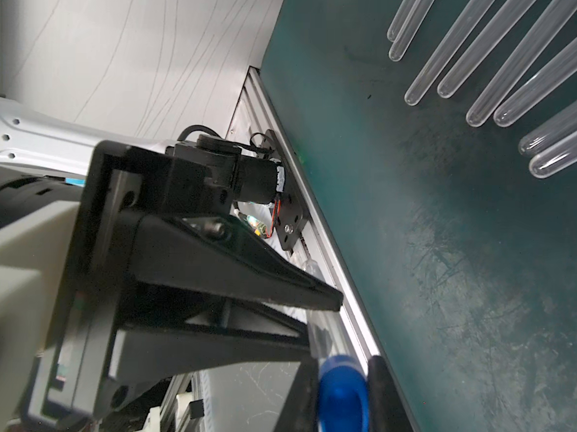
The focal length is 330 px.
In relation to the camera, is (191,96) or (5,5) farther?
(191,96)

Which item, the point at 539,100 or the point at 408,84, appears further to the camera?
the point at 408,84

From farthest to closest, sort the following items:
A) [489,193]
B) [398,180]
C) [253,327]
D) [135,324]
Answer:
[398,180] > [489,193] > [253,327] > [135,324]

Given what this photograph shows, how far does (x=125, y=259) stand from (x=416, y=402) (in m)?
0.236

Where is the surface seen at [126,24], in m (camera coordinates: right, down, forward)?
(-0.272, -0.308, 0.591)

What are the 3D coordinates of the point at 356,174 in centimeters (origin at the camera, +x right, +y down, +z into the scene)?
(7.5, -4.2, 34.2)

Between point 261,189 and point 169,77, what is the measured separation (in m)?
0.353

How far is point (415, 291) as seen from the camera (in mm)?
263

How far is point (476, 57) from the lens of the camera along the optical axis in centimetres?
22.6

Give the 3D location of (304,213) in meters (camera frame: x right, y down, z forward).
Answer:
(0.023, -0.004, 0.413)

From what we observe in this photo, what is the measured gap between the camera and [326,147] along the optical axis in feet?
1.309

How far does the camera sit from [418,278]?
26.2 cm

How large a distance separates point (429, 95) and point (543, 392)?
8.40 inches

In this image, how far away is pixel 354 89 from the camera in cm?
35.9

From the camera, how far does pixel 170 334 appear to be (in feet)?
0.441

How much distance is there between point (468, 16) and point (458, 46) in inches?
0.86

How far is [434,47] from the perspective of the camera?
26.2 cm

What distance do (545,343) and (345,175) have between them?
9.02 inches

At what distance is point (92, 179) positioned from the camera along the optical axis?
13.9 centimetres

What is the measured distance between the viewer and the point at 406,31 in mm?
294

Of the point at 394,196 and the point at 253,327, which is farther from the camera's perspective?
the point at 394,196

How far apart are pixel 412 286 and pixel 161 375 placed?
198 millimetres

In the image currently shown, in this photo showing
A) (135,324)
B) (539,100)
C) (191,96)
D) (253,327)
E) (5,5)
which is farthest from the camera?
(191,96)
